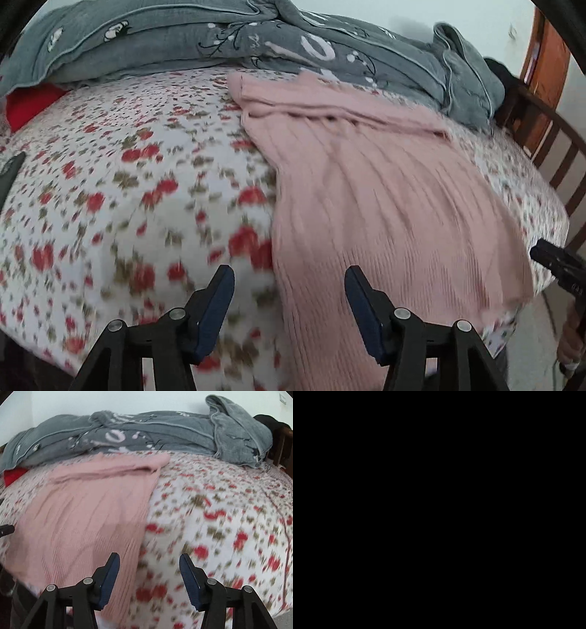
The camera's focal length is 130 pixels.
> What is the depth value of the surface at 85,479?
319mm
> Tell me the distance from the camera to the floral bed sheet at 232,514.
182mm
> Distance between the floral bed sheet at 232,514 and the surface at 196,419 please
541mm
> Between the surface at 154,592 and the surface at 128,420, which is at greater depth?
the surface at 128,420
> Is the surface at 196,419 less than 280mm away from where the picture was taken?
nope
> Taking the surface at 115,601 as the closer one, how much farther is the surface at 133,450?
421mm
